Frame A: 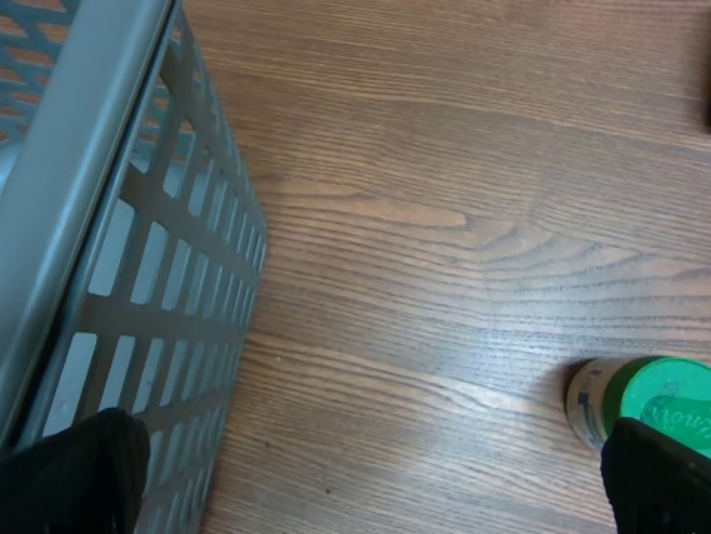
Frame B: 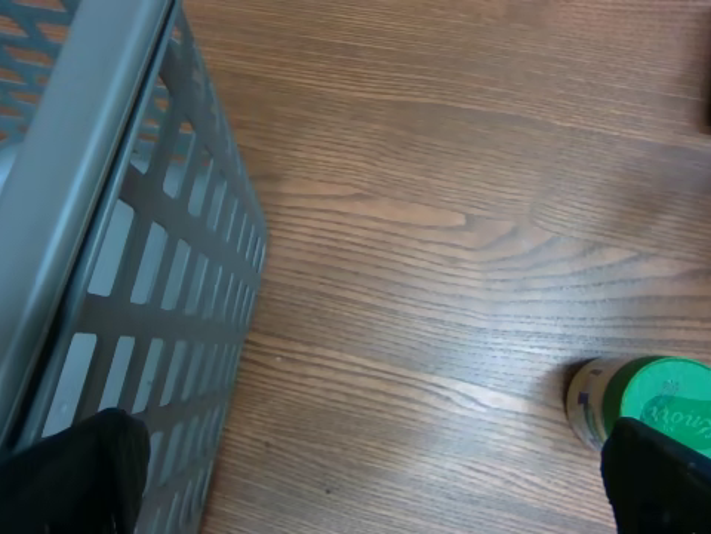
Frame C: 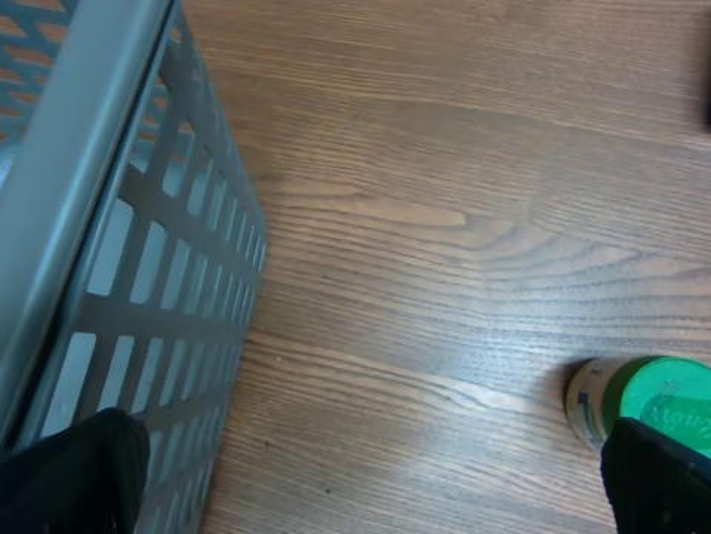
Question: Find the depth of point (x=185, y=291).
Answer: 19.4 centimetres

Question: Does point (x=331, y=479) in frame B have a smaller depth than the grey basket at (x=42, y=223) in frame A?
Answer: nope

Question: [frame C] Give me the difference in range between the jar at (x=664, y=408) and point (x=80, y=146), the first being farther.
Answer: 16.5 centimetres

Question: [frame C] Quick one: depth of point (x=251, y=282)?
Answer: 32.8 centimetres

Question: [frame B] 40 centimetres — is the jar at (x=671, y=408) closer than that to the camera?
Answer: yep

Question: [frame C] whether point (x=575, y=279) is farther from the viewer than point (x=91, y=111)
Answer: yep

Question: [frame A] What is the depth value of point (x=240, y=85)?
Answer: 40.0 centimetres

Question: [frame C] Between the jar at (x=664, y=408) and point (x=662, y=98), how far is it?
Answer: 25.4 centimetres

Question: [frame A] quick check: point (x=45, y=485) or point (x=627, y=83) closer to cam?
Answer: point (x=45, y=485)

